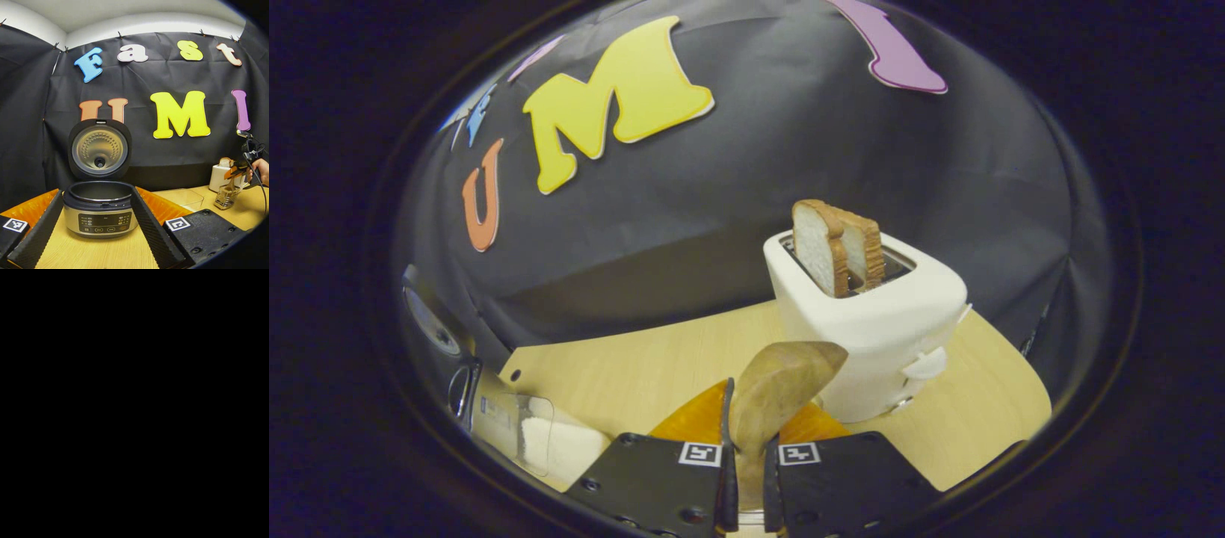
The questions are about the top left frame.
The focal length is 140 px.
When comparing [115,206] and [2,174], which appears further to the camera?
[2,174]

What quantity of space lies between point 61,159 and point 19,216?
2.586ft

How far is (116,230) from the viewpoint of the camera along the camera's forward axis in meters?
0.231

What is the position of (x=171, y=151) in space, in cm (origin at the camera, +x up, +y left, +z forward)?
(-10.3, -20.2, 70.9)

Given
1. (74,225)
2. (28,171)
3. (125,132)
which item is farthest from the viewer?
(28,171)

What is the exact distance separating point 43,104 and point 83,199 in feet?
2.745

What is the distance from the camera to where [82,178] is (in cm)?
40.9

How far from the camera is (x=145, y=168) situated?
70.9cm

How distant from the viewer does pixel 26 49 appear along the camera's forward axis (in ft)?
1.937

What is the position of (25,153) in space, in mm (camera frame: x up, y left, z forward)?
(-140, 642, 627)

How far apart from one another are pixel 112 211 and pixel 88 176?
0.676 ft

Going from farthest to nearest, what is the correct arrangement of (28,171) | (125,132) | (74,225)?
(28,171) > (125,132) > (74,225)

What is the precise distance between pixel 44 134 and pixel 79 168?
1.831 ft

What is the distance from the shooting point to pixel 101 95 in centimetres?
80.4

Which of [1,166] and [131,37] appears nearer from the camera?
[1,166]

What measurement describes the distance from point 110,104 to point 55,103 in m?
0.390

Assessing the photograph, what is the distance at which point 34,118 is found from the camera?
2.327 feet

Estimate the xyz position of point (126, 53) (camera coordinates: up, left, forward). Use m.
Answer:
(0.645, 0.020, 0.815)

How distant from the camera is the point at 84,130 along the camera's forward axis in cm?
38.9

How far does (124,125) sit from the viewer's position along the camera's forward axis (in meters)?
0.409

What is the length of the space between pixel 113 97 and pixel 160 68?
1.225ft

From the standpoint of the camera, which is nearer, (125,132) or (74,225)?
(74,225)

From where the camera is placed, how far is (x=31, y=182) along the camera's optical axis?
629mm
